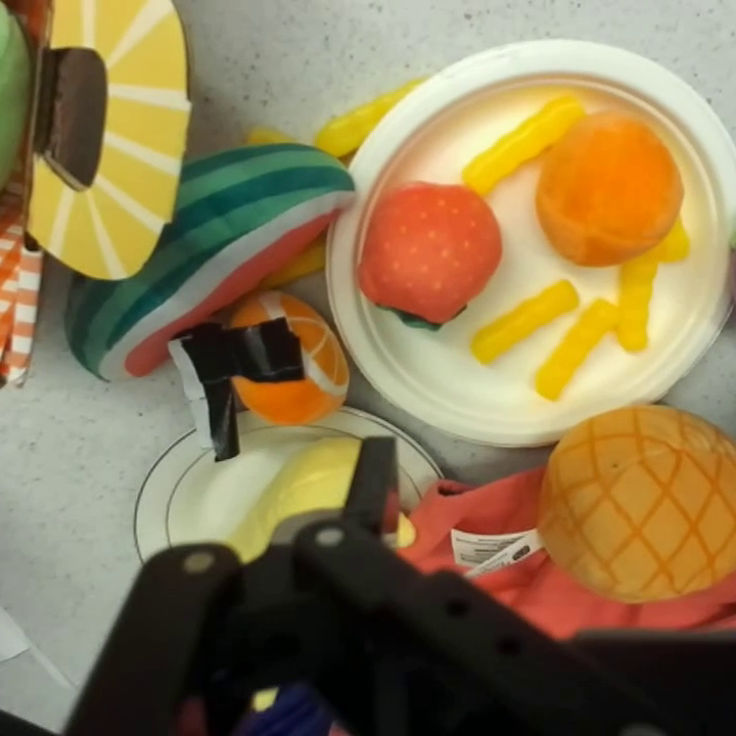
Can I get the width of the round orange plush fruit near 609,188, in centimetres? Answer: About 5.4 centimetres
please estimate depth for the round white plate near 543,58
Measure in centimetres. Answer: About 27.1 centimetres
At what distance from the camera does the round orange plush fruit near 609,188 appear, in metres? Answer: About 0.259 metres
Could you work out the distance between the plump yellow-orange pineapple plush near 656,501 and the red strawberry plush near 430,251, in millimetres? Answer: About 132 millimetres
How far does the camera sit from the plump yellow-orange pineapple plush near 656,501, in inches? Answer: About 11.7 inches
